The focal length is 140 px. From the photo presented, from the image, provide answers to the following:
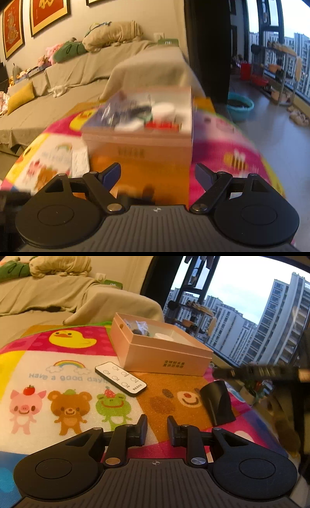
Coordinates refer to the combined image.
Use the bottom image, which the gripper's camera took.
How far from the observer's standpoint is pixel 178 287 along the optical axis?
2832 millimetres

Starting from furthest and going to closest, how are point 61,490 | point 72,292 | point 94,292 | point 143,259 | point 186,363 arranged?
1. point 72,292
2. point 143,259
3. point 94,292
4. point 186,363
5. point 61,490

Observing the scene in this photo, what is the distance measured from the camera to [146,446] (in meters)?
0.144

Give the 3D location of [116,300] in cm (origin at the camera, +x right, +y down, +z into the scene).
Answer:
(-13.0, -27.7, 41.4)

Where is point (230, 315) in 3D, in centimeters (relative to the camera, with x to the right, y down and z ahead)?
(133.1, -121.6, 211.4)

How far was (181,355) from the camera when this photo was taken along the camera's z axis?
0.277m

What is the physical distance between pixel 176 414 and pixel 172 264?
42.64 inches

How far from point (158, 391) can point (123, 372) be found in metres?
0.064

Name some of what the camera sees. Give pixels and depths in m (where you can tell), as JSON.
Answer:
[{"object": "white round lid", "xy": [164, 336]}, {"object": "pink cardboard box", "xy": [165, 358], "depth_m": 0.266}, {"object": "colourful cartoon mat", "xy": [58, 372], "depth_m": 0.185}, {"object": "large window", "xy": [251, 314]}]

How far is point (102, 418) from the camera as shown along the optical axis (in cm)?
15.5

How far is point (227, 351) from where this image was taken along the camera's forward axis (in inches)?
88.13

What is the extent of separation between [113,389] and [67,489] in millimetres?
172

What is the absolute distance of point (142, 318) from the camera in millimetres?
387

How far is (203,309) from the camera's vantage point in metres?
1.954

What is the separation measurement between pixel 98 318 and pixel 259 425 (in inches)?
21.37

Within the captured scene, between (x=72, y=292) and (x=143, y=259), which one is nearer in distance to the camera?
(x=143, y=259)

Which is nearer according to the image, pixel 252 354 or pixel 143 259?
pixel 143 259

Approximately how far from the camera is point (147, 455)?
0.441ft
